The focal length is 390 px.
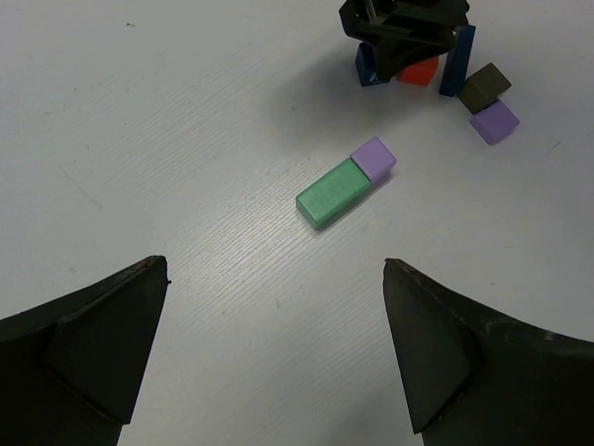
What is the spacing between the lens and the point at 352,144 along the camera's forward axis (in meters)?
0.372

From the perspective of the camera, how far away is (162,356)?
0.333m

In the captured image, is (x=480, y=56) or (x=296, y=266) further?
(x=480, y=56)

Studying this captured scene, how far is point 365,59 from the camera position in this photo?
359 millimetres

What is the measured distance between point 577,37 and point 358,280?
0.332m

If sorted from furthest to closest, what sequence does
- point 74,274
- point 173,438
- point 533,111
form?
1. point 533,111
2. point 74,274
3. point 173,438

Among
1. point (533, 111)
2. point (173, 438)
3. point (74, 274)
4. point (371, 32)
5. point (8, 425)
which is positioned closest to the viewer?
point (8, 425)

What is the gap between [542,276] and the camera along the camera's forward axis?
34.5 centimetres

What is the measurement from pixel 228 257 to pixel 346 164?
13.4 cm

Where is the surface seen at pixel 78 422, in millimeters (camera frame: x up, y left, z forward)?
(-46, 51, 88)

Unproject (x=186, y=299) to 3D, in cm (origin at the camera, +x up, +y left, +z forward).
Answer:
(-6.8, 9.8, 34.3)

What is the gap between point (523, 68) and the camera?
387 mm

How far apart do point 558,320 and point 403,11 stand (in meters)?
0.284

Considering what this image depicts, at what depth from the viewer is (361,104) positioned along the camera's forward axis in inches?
14.98

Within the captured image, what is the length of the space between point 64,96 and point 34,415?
40.0cm

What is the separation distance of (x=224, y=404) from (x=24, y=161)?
302mm

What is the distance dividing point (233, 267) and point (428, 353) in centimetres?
26.3

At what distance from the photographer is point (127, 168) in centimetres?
36.9

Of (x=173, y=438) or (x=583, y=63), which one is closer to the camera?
(x=173, y=438)

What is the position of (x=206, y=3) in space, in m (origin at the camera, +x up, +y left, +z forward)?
(0.233, 0.096, 0.407)

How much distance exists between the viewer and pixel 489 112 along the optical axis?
1.184 ft

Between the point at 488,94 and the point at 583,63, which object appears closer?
the point at 488,94

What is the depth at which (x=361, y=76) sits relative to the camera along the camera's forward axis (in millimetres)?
375
